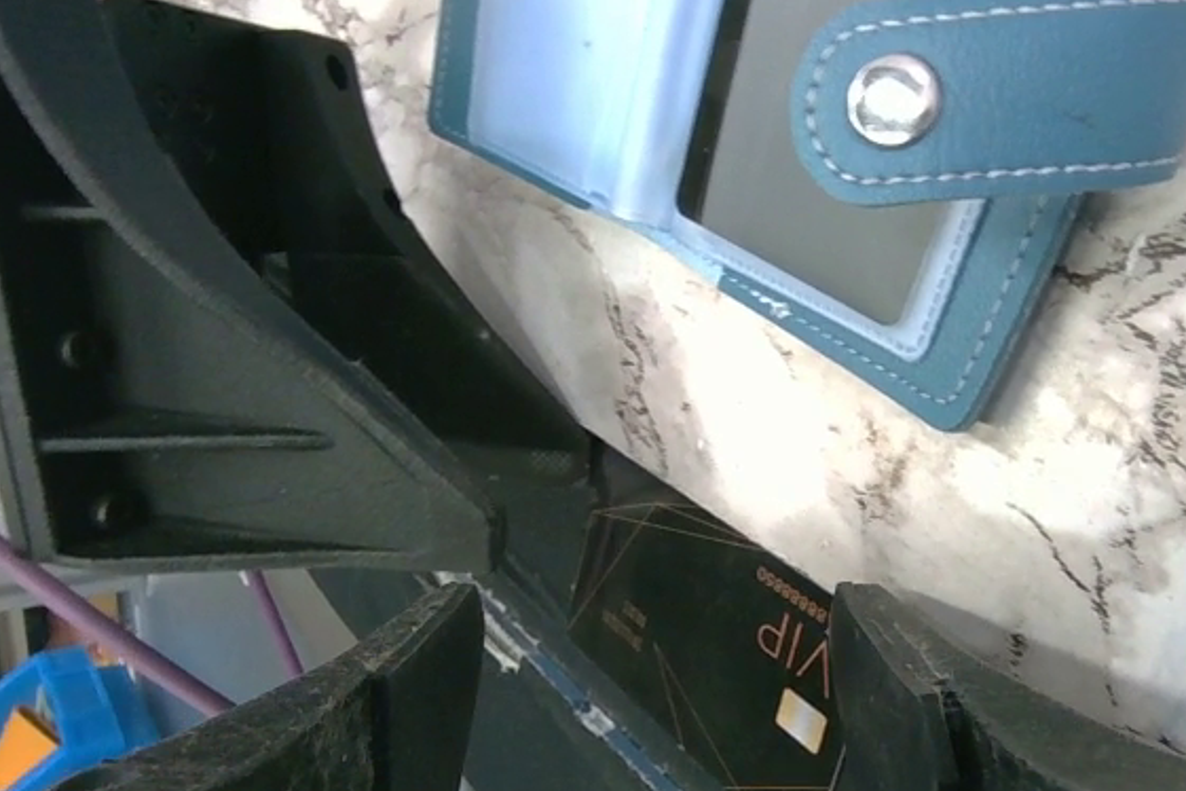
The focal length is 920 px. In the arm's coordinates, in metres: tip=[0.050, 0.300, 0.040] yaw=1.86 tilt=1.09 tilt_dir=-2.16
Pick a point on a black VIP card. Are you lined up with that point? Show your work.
Black VIP card: at (702, 620)
Going straight down, the gripper lands at: (790, 576)
Gap right in the picture ≈ -0.026 m
Gap up in the picture ≈ -0.014 m
Picture right, in the arm's axes = (cos(yaw), sin(yaw)) = (cos(1.86), sin(1.86)) = (-0.285, 0.958)
Picture up, in the arm's axes = (-sin(yaw), cos(yaw)) = (-0.958, -0.285)
Move = gap right · picture right + gap up · picture up = -0.026 · (-0.285, 0.958) + (-0.014) · (-0.958, -0.285) = (0.021, -0.021) m
Target = tip + move = (0.050, 0.300) + (0.021, -0.021) = (0.071, 0.279) m
Distance to move = √(0.021² + (-0.021)²) = 0.030 m
Lined up (within 0.02 m)? 0.030 ≥ 0.02, so no
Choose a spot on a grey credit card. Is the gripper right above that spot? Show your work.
Grey credit card: at (840, 246)
Going straight down, the gripper lands at: (790, 576)
Gap right in the picture ≈ 0.021 m
Gap up in the picture ≈ 0.056 m
Picture right, in the arm's axes = (cos(yaw), sin(yaw)) = (cos(1.86), sin(1.86)) = (-0.285, 0.958)
Picture up, in the arm's axes = (-sin(yaw), cos(yaw)) = (-0.958, -0.285)
Move = gap right · picture right + gap up · picture up = 0.021 · (-0.285, 0.958) + 0.056 · (-0.958, -0.285) = (-0.060, 0.004) m
Target = tip + move = (0.050, 0.300) + (-0.060, 0.004) = (-0.010, 0.304) m
Distance to move = √((-0.060)² + 0.004²) = 0.060 m
Lined up (within 0.02 m)? 0.060 ≥ 0.02, so no
